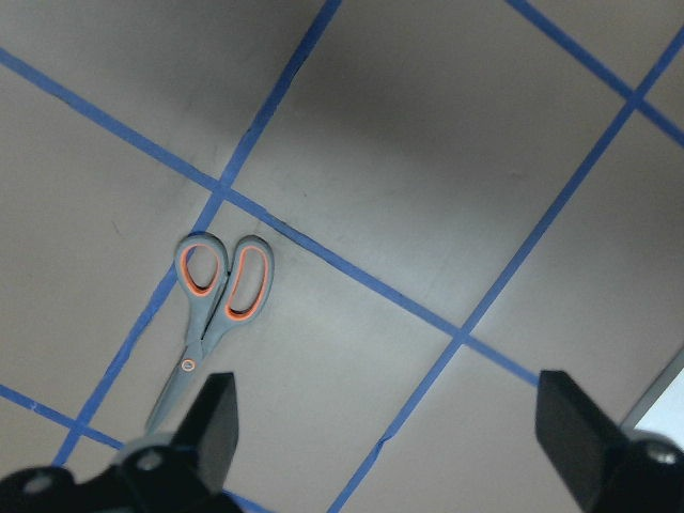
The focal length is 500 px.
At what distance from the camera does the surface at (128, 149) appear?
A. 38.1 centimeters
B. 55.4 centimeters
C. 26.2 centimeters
A
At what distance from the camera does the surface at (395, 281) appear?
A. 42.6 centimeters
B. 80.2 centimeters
A
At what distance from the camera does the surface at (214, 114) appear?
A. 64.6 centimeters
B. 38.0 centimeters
B
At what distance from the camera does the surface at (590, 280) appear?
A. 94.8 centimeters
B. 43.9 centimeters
B
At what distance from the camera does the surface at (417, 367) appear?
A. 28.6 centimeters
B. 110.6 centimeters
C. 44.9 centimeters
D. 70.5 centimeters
C
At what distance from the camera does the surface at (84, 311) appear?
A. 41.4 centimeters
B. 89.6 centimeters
A
